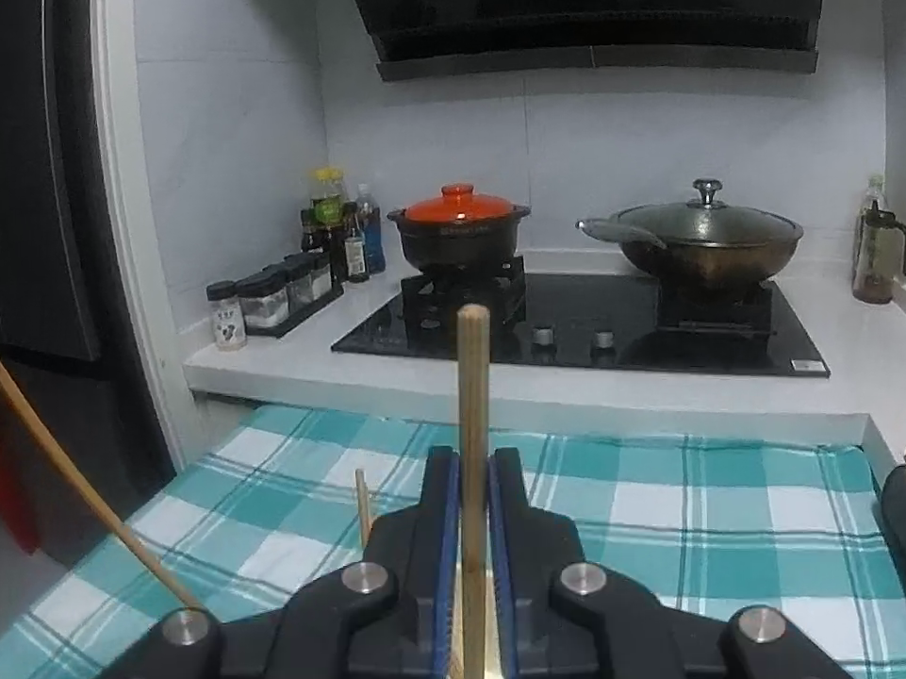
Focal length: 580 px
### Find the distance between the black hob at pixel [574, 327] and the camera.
91.1 centimetres

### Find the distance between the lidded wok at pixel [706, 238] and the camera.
77.1 centimetres

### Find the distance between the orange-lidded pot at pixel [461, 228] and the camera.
92.6 centimetres

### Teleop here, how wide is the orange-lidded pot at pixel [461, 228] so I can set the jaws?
20.4 centimetres

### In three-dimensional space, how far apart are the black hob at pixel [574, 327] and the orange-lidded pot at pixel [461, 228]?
24.0 centimetres

